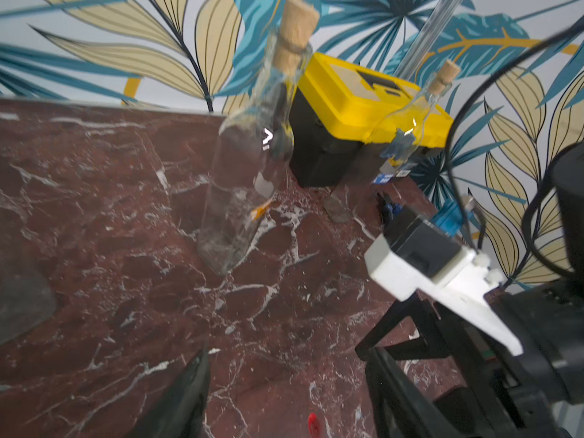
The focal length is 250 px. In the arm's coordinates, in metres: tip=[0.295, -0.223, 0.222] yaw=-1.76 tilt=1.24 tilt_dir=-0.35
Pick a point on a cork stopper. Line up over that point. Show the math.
Cork stopper: at (301, 15)
Where the gripper would land: (201, 416)
Error right in the picture ≈ -0.023 m (measured in the arm's xy plane; from this camera angle, the point appears right of the landing spot)
Error up in the picture ≈ 0.152 m
Picture right, in the arm's axes = (cos(yaw), sin(yaw)) = (cos(-1.76), sin(-1.76)) = (-0.188, -0.982)
Picture up, in the arm's axes = (-sin(yaw), cos(yaw)) = (0.982, -0.188)
Move = error right × picture right + error up × picture up = -0.023 × (-0.188, -0.982) + 0.152 × (0.982, -0.188) = (0.154, -0.006) m
Goal = tip + move = (0.295, -0.223) + (0.154, -0.006) = (0.449, -0.229) m
Distance to move = √(0.154² + (-0.006)²) = 0.154 m
Lined up already (within 0.02 m)? 0.154 ≥ 0.02, so no
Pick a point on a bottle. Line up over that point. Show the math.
Bottle: at (254, 139)
Where the gripper would land: (201, 416)
Error right in the picture ≈ -0.025 m (measured in the arm's xy plane; from this camera angle, the point appears right of the landing spot)
Error up in the picture ≈ 0.145 m
Picture right, in the arm's axes = (cos(yaw), sin(yaw)) = (cos(-1.76), sin(-1.76)) = (-0.188, -0.982)
Picture up, in the arm's axes = (-sin(yaw), cos(yaw)) = (0.982, -0.188)
Move = error right × picture right + error up × picture up = -0.025 × (-0.188, -0.982) + 0.145 × (0.982, -0.188) = (0.147, -0.003) m
Goal = tip + move = (0.295, -0.223) + (0.147, -0.003) = (0.442, -0.226) m
Distance to move = √(0.147² + (-0.003)²) = 0.147 m
Lined up already (within 0.02 m)? 0.147 ≥ 0.02, so no
